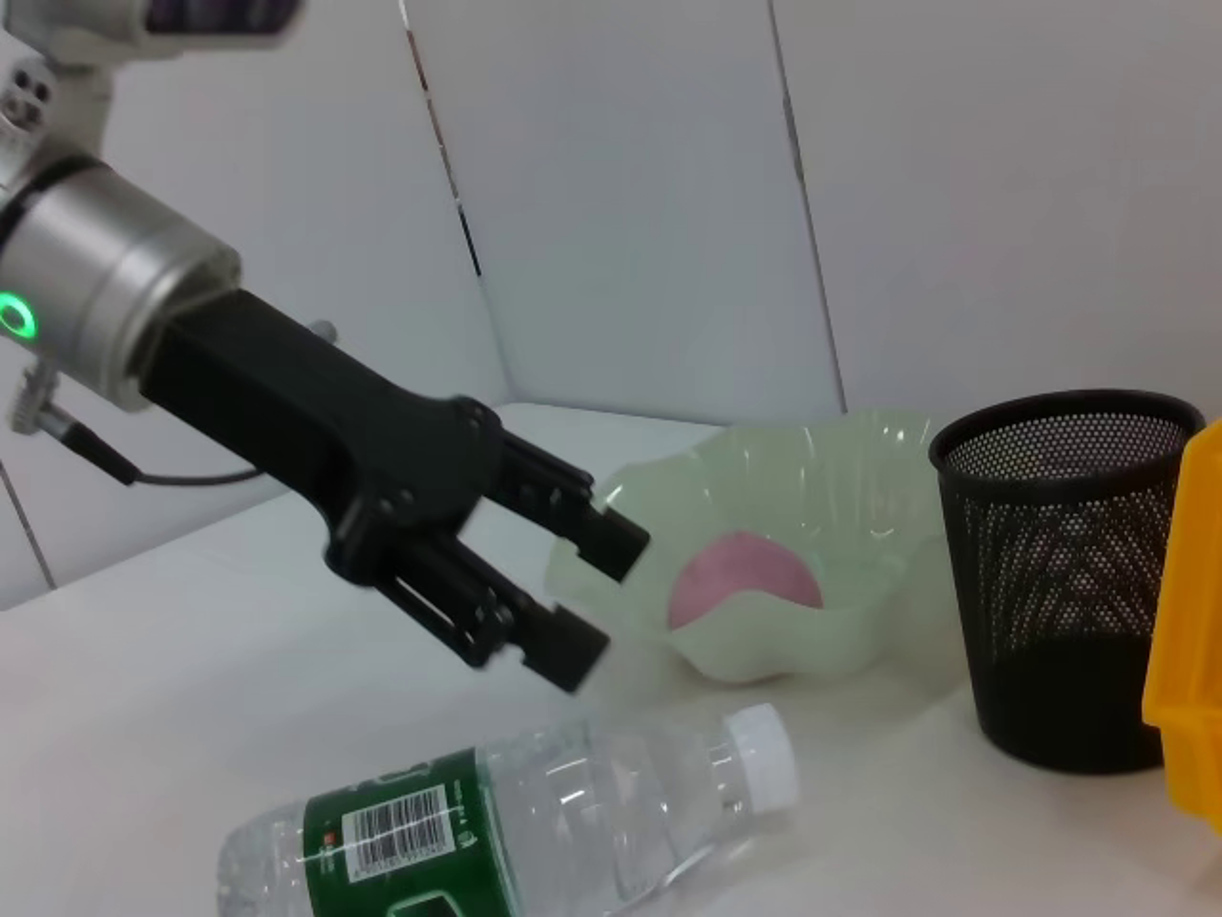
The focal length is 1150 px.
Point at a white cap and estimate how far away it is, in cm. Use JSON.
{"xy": [757, 730], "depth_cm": 36.6}
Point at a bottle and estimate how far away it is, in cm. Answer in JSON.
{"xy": [575, 820], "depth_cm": 35.8}
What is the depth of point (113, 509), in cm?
89.5
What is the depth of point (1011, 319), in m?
0.604
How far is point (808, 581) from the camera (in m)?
0.492
